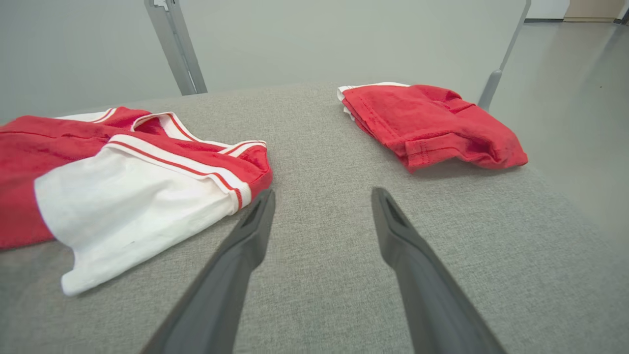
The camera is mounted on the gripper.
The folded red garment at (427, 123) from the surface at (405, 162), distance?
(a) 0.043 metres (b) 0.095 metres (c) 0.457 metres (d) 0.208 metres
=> a
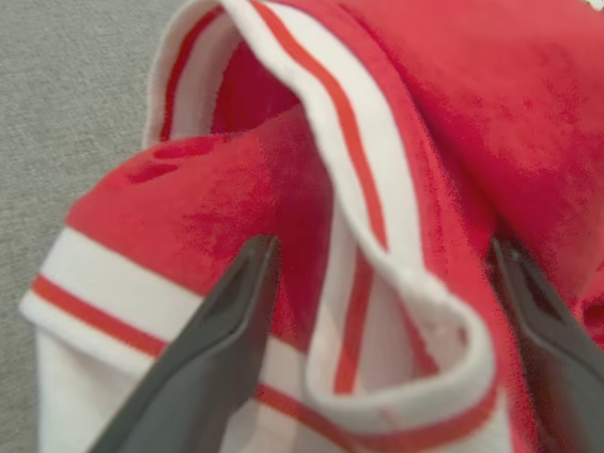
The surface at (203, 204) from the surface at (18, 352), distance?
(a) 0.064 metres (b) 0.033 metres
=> a
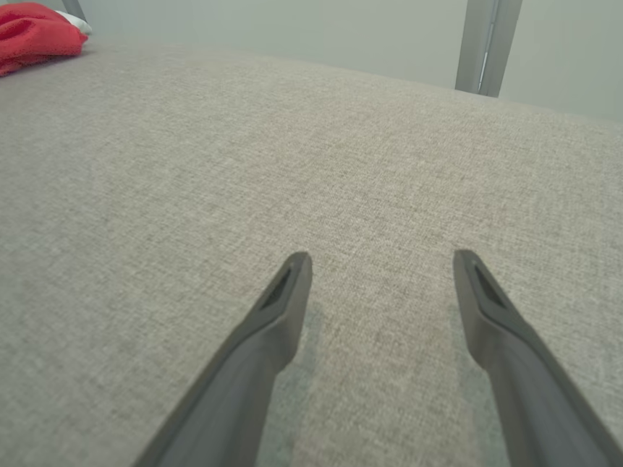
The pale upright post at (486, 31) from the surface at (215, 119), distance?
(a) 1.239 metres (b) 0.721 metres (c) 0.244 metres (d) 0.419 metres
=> d
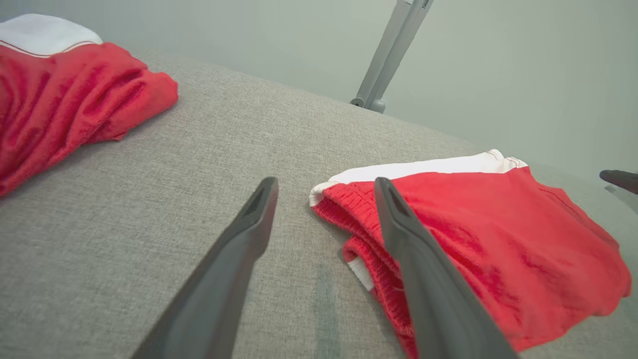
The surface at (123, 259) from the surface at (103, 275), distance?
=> 0.011 metres
